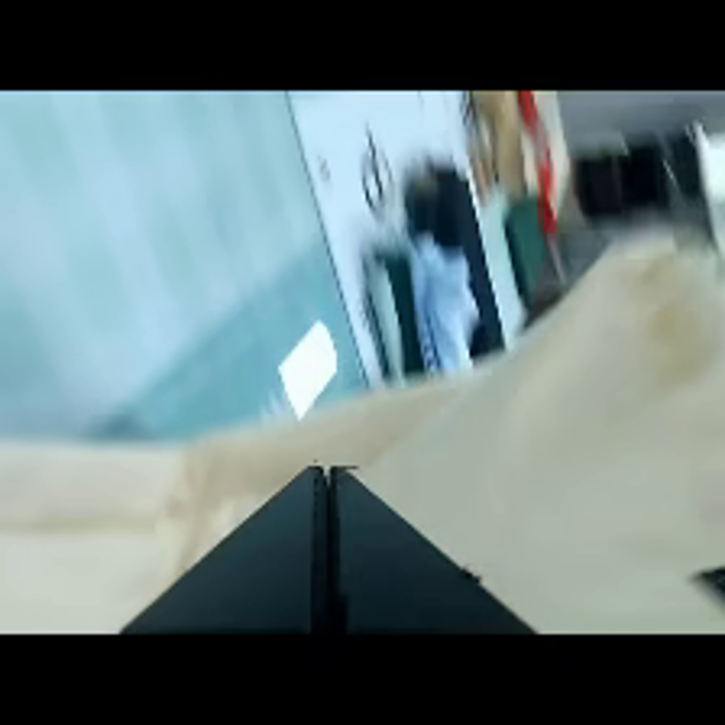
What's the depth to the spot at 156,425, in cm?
Looks like 48.5 cm.
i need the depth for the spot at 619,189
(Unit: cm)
461.9 cm.
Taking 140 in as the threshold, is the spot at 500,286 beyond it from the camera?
No.
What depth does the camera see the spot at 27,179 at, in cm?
I'd say 39.8 cm.
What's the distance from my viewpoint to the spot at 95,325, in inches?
It's roughly 17.4 in from the lens.
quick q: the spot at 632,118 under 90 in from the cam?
No.
